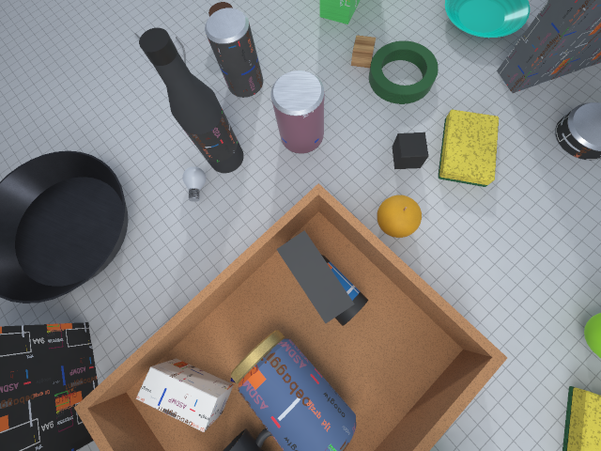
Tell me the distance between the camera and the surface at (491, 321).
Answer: Approximately 41.2 cm.
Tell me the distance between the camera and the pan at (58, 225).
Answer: Approximately 49.3 cm.
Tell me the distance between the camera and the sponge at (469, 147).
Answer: Approximately 45.9 cm.
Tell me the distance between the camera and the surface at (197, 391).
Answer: Approximately 34.8 cm.
